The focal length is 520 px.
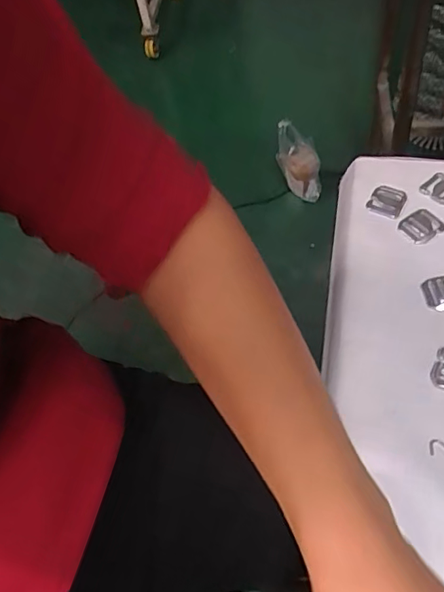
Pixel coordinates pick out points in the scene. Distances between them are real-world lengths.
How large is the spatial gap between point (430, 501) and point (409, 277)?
0.556 ft

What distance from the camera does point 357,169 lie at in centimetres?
48.5

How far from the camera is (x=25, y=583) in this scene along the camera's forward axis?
28.9 centimetres

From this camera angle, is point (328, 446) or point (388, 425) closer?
point (328, 446)

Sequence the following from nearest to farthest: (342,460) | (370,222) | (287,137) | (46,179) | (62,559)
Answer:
(342,460) → (46,179) → (62,559) → (370,222) → (287,137)

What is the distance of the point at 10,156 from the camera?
23.9 centimetres

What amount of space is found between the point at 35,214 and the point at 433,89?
153.7 centimetres

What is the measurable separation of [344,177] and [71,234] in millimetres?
312

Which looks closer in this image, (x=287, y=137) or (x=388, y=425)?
(x=388, y=425)

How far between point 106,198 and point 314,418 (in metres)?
0.14

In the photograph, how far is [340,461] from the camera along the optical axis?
0.22 metres

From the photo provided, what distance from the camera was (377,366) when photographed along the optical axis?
36.7cm

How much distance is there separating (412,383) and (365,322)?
5.8cm

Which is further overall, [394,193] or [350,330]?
[394,193]

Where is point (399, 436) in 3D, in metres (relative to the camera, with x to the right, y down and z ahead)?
(0.117, 0.093, 0.336)

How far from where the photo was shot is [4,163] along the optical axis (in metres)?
0.24

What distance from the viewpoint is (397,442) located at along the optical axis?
1.095 feet

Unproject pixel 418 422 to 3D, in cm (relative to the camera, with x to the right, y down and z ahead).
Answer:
(13.2, 8.4, 33.9)

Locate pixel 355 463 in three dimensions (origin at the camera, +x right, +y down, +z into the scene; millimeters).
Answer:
(57, 72, 219)

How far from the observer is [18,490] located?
12.11 inches

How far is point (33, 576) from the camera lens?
29.2 cm

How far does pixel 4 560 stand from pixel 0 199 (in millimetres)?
187

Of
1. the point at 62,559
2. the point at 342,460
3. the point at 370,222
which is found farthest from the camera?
the point at 370,222
